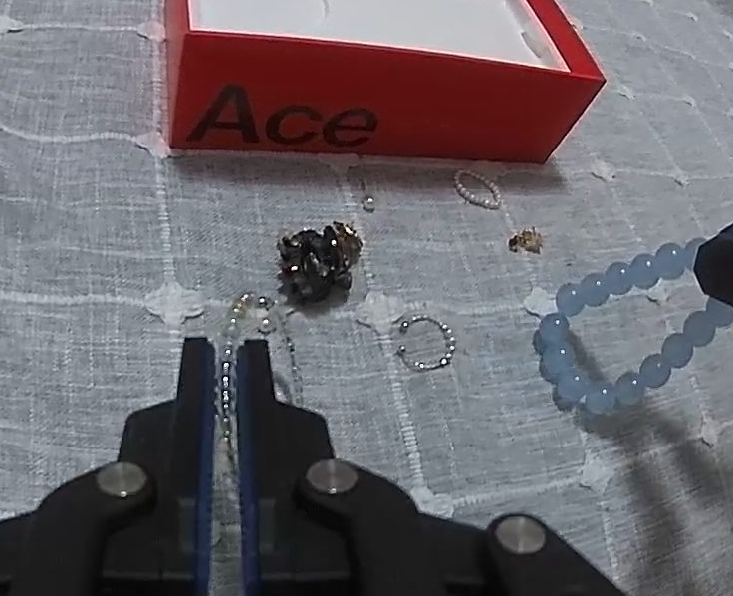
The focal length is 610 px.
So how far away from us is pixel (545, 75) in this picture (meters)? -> around 0.227 m
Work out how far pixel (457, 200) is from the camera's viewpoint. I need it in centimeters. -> around 25.2 cm
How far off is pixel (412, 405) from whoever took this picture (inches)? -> around 7.8 in
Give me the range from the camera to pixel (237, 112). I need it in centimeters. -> around 20.9 cm
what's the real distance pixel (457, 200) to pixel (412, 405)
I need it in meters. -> around 0.095 m
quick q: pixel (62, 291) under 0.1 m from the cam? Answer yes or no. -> no
